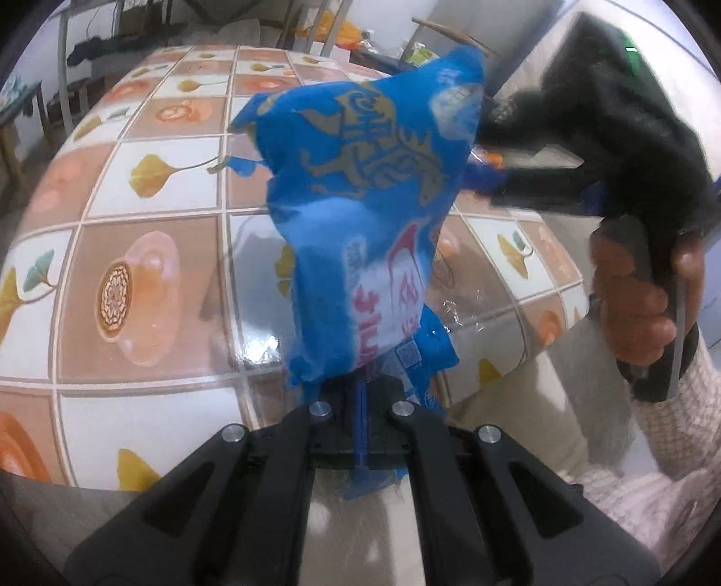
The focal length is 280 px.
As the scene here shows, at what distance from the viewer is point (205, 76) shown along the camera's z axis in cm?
23.8

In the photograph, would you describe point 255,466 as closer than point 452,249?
Yes

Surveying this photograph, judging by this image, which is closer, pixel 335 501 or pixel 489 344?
pixel 335 501

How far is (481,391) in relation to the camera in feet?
0.51

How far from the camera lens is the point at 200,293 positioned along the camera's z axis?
11.3 centimetres

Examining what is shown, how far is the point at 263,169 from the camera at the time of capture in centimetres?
17.5

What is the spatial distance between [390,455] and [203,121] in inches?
10.64

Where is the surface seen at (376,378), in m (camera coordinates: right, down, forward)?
(0.005, 0.034, 0.098)

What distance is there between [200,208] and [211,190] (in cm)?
1.7

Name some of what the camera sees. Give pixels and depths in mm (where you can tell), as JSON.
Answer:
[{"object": "pale knitted sleeve", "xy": [654, 486]}, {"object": "crumpled blue snack wrapper", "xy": [370, 202]}, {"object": "tiled table", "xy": [144, 280], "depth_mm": 102}]

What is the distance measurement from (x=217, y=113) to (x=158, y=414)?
9.78 inches

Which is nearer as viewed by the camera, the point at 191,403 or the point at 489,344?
the point at 191,403

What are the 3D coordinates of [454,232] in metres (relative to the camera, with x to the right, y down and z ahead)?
(0.075, -0.045, 0.215)

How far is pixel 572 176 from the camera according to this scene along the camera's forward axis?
113 millimetres

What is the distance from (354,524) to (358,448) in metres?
0.07

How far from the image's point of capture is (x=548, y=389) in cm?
19.0

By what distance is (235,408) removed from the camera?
9.5cm

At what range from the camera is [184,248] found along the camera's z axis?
0.12 metres
